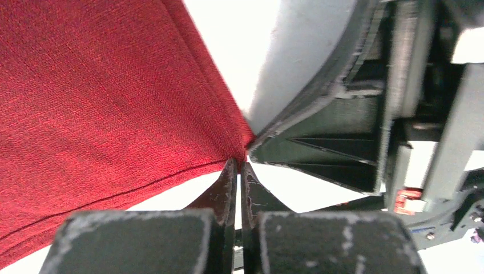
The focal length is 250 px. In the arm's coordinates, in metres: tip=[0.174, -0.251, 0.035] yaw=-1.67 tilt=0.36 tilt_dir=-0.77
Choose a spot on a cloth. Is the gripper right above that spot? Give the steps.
Cloth: at (123, 123)
Going straight down, the gripper lands at: (233, 145)
Offset right in the image: about -0.065 m
Offset up in the image: about 0.026 m
Image right, in the arm's axes = (cos(yaw), sin(yaw)) = (cos(-1.67), sin(-1.67)) = (-0.099, -0.995)
Image up, in the arm's axes = (-sin(yaw), cos(yaw)) = (0.995, -0.099)
Move = offset right * image right + offset up * image up = -0.065 * (-0.099, -0.995) + 0.026 * (0.995, -0.099) = (0.032, 0.062) m
Goal = tip + move = (0.174, -0.251) + (0.032, 0.062) = (0.206, -0.189) m
Distance to move = sqrt(0.032^2 + 0.062^2) = 0.070 m
Lined up (within 0.02 m)? 0.070 >= 0.02, so no
